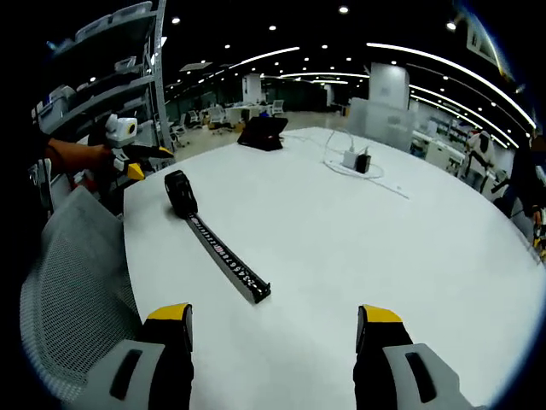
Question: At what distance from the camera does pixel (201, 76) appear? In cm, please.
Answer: 421.4 cm, roughly.

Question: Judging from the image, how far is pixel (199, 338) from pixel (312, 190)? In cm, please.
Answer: My estimate is 34.9 cm.

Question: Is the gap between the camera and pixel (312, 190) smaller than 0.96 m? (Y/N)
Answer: Y

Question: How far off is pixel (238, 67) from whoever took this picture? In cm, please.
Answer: The camera is 430.1 cm from pixel (238, 67).

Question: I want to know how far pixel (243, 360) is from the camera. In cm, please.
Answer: Roughly 14.0 cm.

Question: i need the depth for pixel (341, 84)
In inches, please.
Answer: About 171.4 in from the camera.

